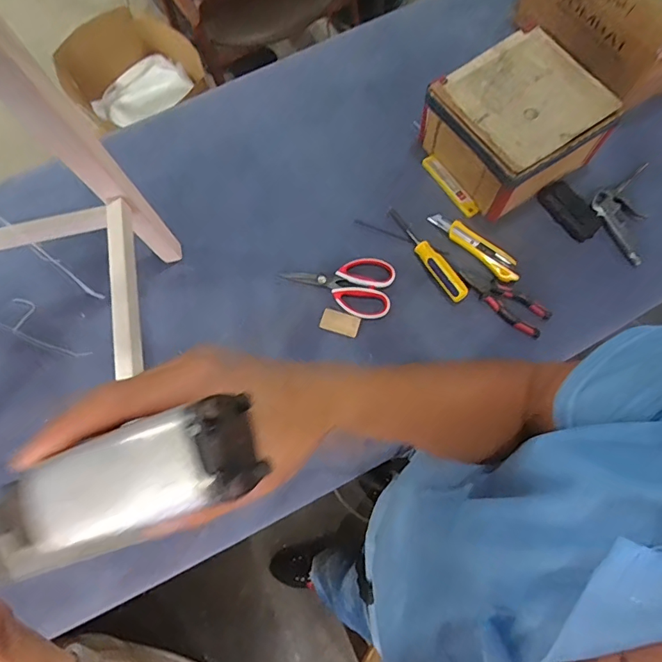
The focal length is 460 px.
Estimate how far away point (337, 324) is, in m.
0.731
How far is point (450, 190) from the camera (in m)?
0.782
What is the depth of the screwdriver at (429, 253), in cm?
74.8
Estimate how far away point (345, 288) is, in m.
0.743
